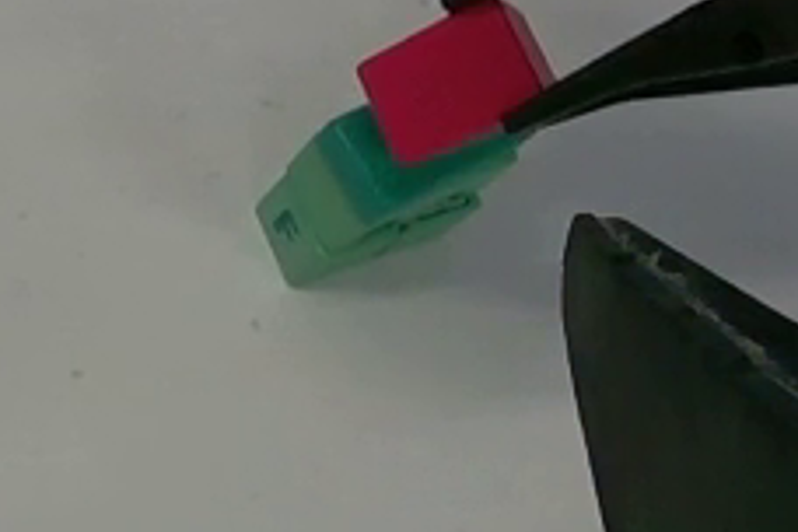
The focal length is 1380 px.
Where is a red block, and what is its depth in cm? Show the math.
Pixel: (442, 85)
Edge pixels: (379, 119), (532, 42)
Size in the image = √((532 − 379)² + (119 − 42)²) = 171 px
True size ≈ 4.4 cm
Depth = focal length × true size ÷ size in the image = 1380 × 4.4 ÷ 171 = 35.5 cm
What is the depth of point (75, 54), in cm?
45.1
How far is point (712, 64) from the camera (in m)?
0.294
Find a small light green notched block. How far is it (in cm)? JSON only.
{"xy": [344, 208], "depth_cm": 39.2}
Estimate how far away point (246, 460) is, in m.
0.410
